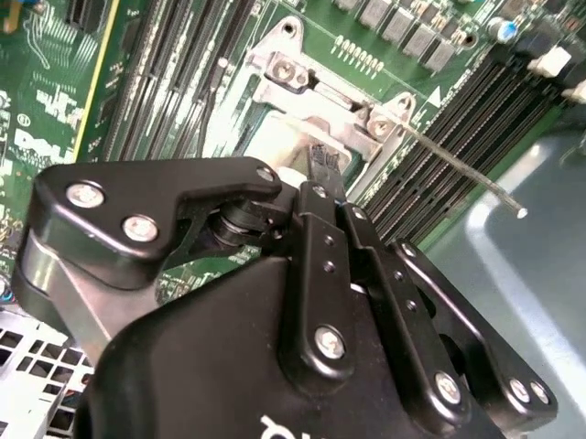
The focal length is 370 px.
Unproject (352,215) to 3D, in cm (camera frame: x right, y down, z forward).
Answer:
(2.1, -0.1, 12.8)

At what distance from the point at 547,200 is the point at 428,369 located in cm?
12.0

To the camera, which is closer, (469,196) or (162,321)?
(162,321)

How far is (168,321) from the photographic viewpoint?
6.2 centimetres

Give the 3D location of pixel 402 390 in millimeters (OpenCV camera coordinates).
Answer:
(22, 34, 72)

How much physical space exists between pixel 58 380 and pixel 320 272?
239 millimetres

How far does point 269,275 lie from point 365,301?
2.8 centimetres

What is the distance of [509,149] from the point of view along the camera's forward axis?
163mm

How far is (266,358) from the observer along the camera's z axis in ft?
0.213

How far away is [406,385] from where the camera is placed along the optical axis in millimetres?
71

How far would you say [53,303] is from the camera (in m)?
0.073

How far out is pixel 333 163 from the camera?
0.496 ft

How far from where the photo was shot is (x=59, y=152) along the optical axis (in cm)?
16.3

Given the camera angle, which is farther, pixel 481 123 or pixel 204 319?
pixel 481 123

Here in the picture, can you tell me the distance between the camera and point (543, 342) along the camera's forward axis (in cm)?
12.7

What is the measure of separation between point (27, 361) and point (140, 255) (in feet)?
0.780

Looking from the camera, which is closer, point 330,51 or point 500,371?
point 500,371
